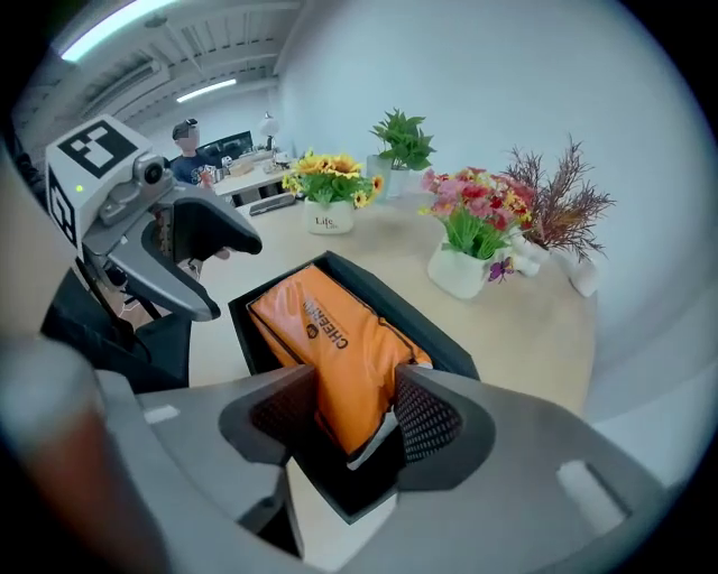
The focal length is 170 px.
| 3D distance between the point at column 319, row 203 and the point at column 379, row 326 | 308mm |
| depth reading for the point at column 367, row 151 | 884mm |
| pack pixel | column 331, row 335 |
